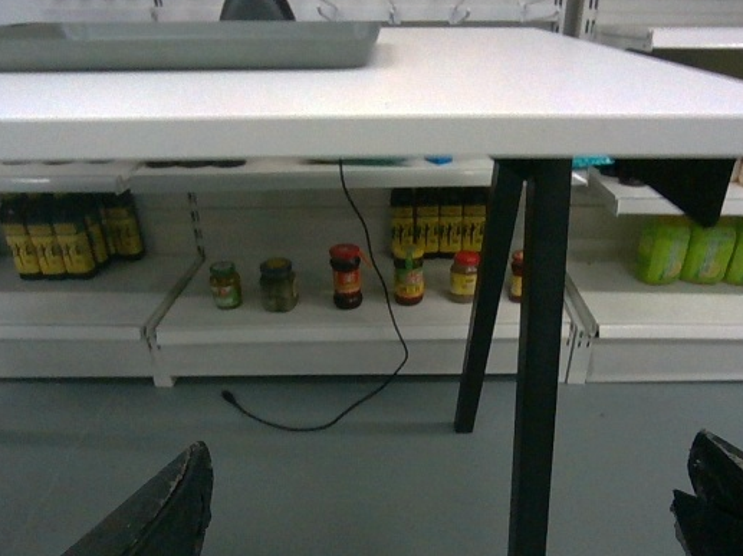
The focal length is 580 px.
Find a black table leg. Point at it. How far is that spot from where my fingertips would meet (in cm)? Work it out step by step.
Where the fingertips would meet: at (439, 453), depth ≈ 10.1 cm
Black table leg: at (549, 174), depth ≈ 52.3 cm
Forward = object depth - fingertip depth = 52.3 - 10.1 = 42.2 cm
Right of the fingertips ≈ 13.8 cm
Down from the fingertips ≈ -15.9 cm
Straight-line distance = √(forward² + right² + down²) = √(42.2² + 13.8² + (-15.9)²) = 47.2 cm
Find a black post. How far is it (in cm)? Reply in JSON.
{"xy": [495, 236], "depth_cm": 85.0}
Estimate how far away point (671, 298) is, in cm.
132.7
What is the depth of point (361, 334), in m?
1.248
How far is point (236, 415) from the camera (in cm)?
124.4
